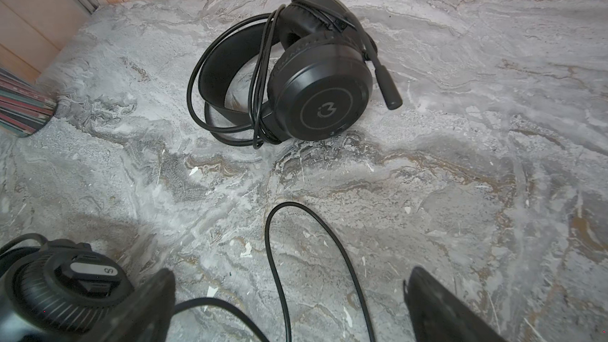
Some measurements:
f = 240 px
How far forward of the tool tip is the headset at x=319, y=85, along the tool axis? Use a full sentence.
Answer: Projected onto the approach axis, the distance from the fingertips to the headset at x=319, y=85 comes to 13.5 centimeters.
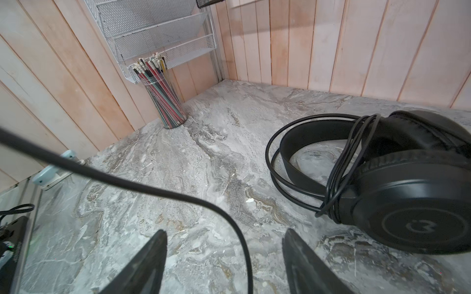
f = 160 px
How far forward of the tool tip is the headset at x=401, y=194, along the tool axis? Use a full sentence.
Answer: Projected onto the approach axis, the distance from the fingertips to the headset at x=401, y=194 comes to 4.1 centimeters.
